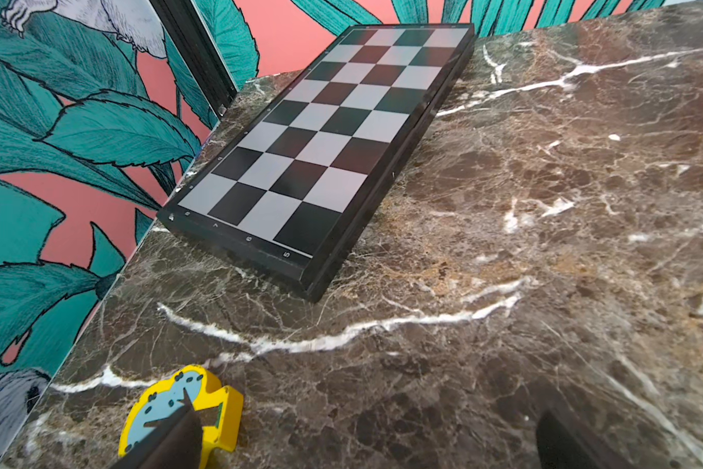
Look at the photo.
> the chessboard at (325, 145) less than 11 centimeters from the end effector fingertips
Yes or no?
No
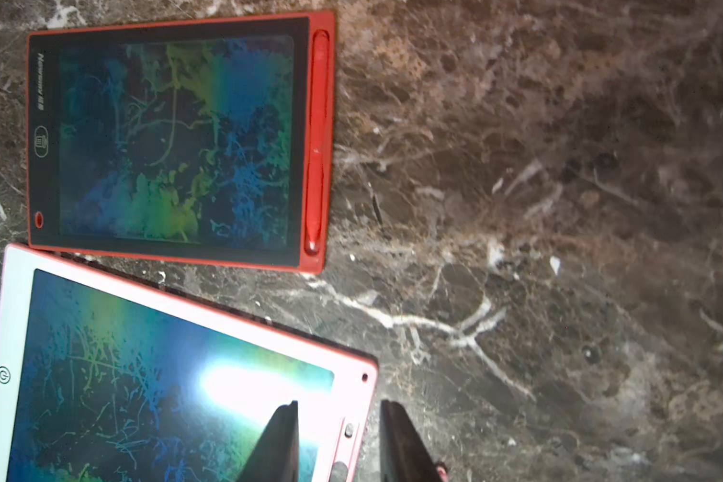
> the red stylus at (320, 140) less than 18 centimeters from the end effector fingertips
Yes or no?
Yes
